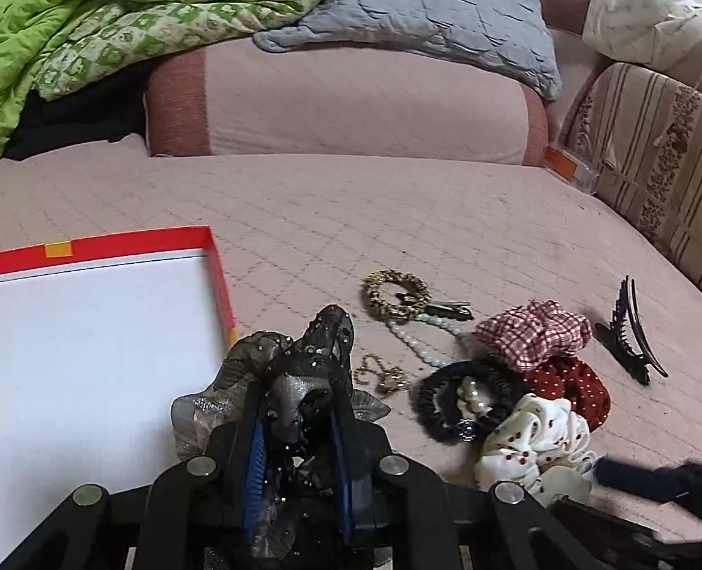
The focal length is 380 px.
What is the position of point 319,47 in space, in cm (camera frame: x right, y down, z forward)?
(-3.8, -38.2, 51.9)

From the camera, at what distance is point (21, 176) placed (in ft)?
1.175

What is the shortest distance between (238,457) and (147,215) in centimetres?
34.5

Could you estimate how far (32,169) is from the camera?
374mm

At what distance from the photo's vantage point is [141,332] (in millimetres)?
220

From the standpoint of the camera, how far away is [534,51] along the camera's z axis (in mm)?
627

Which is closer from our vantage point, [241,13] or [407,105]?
[241,13]

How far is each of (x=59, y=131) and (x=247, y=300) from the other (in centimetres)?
48.0

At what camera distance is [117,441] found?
15.8cm

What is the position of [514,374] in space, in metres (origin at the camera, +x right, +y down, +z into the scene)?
(0.107, 0.056, 0.223)

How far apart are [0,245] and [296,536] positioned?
0.407 m

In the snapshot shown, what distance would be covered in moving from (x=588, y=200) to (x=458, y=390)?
2.045 feet

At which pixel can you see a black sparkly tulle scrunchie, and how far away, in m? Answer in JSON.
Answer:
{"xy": [301, 371], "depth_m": 0.105}

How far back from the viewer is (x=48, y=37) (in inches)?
14.11

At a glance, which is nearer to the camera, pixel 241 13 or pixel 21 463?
pixel 21 463

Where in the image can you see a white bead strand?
(414, 341)

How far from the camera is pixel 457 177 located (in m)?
0.559

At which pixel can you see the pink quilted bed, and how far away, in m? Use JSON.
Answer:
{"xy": [364, 217], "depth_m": 0.403}

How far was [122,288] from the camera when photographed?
9.72 inches
